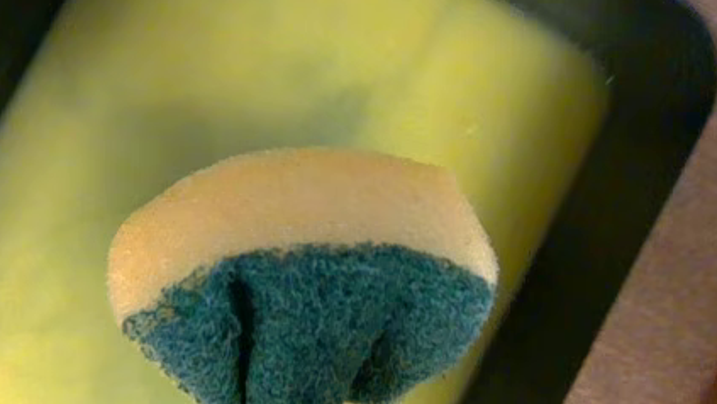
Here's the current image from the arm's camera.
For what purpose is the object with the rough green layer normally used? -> Scrubbing and washing dishes
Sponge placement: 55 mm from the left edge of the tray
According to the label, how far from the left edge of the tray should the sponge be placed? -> 55 mm
At what distance from the camera does pixel <21, 51> appear, in meters? A rough figure will do. -> About 0.15 m from the camera.
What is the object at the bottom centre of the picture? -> A sponge with a scouring layer
Depth reading at the sponge at <302, 304>, in meters? A rough figure will do. -> That's 0.07 m.
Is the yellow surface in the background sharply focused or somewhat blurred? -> Somewhat blurred
